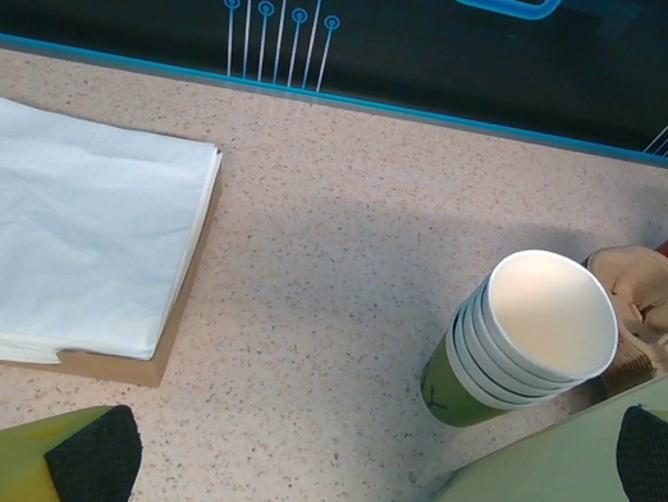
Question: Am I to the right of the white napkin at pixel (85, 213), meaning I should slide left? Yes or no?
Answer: yes

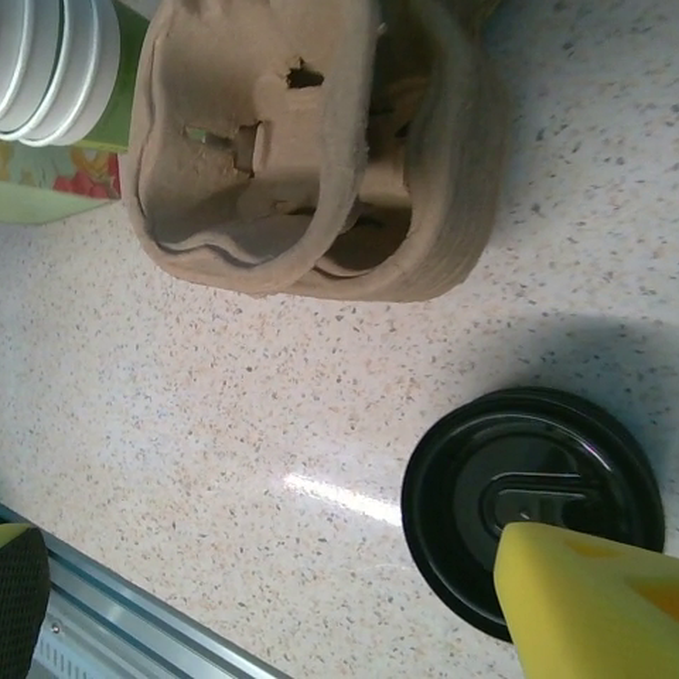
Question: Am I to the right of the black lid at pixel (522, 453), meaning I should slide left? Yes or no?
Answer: no

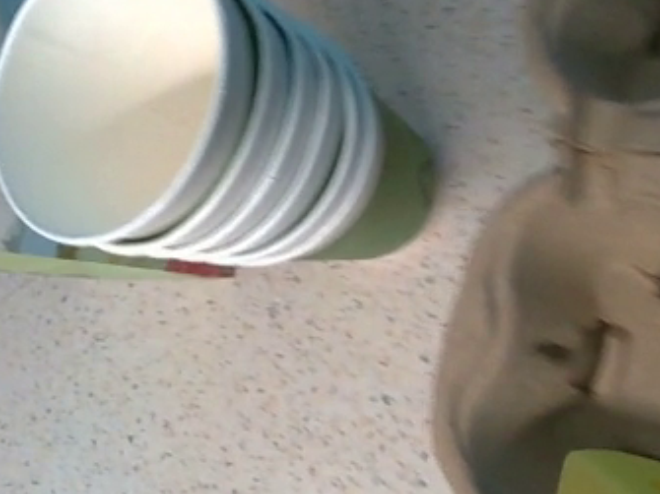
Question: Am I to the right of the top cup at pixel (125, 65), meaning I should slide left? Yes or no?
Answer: yes

